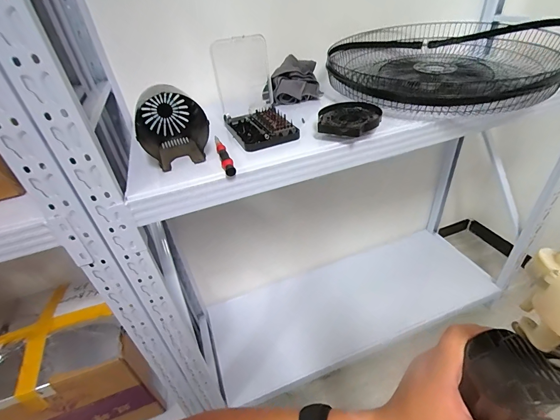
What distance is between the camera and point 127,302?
22.36 inches

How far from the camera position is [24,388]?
0.686 m

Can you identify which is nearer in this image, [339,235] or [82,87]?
[82,87]

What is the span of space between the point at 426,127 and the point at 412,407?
0.486 metres

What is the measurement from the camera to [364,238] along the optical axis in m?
1.449

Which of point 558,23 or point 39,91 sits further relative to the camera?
point 558,23

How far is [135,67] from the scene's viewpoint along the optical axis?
0.814 m

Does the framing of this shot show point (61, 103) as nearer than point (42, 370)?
Yes

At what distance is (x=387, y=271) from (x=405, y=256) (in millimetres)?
112

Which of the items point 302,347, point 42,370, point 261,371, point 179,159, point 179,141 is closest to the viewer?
point 179,159

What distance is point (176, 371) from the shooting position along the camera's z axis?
73.8 cm

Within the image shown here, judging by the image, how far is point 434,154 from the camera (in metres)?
1.237

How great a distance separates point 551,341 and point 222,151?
483 millimetres

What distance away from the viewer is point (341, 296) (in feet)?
4.075

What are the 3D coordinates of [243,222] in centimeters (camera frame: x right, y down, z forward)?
(-14.5, 4.8, 118.4)

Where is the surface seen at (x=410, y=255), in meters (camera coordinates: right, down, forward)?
(0.582, 0.201, 1.339)

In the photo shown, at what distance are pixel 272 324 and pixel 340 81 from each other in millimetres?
857

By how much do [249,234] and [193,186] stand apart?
75.2 centimetres

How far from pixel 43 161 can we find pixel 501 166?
129.7 centimetres

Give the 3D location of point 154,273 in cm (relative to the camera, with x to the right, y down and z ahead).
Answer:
(-23.0, 11.5, 55.1)

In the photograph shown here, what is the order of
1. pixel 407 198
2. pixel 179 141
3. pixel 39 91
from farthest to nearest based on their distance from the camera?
1. pixel 407 198
2. pixel 179 141
3. pixel 39 91

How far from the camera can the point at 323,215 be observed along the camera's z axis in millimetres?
1344

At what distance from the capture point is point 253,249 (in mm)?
1253
